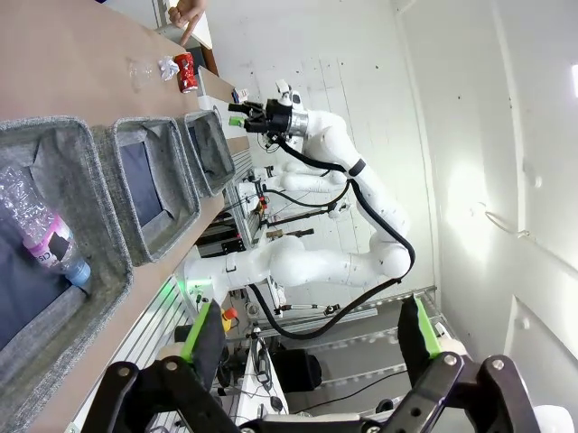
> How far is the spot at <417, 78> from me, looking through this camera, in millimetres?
3232 millimetres.
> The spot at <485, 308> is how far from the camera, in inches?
106.3 inches.
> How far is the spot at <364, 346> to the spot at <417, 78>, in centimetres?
308.7 centimetres.
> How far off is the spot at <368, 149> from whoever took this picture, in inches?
140.4 inches.
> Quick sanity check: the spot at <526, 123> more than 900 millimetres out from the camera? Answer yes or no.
Yes.
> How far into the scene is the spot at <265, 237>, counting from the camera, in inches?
98.3 inches.
